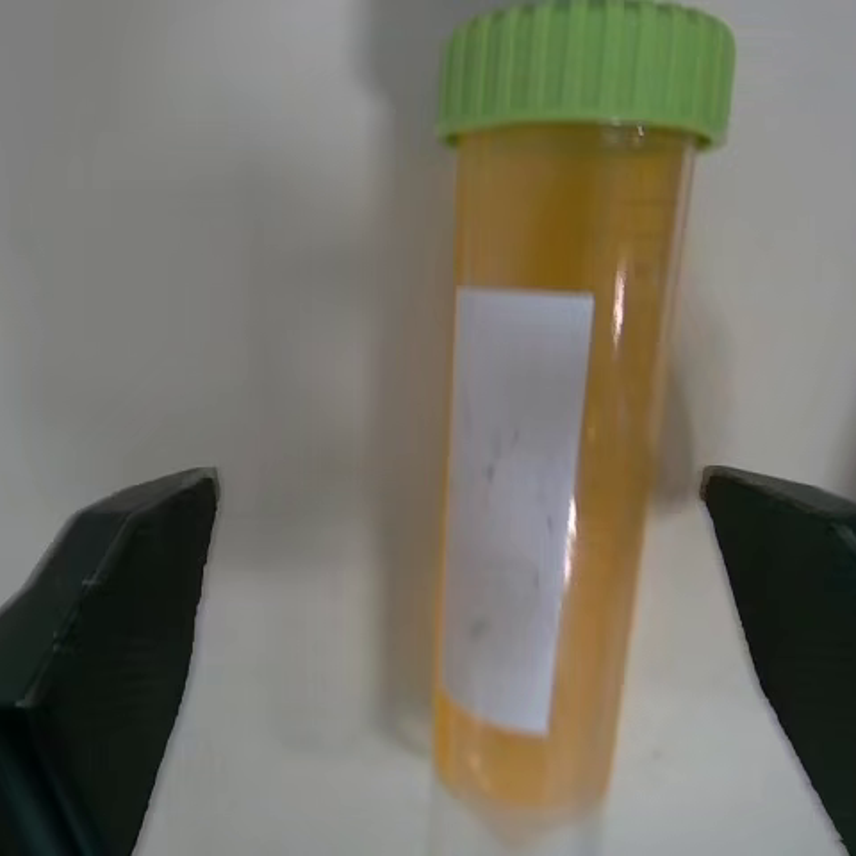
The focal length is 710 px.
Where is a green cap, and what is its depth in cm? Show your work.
Pixel: (557, 61)
Edge pixels: (445, 69), (732, 73)
Size in the image = √((732 − 445)² + (73 − 69)²) = 287 px
Physical size ≈ 3.3 cm
Depth = focal length × physical size ÷ size in the image = 710 × 3.3 ÷ 287 = 8.2 cm
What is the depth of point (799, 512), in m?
0.077
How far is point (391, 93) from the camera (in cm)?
9.9
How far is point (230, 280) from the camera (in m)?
0.109
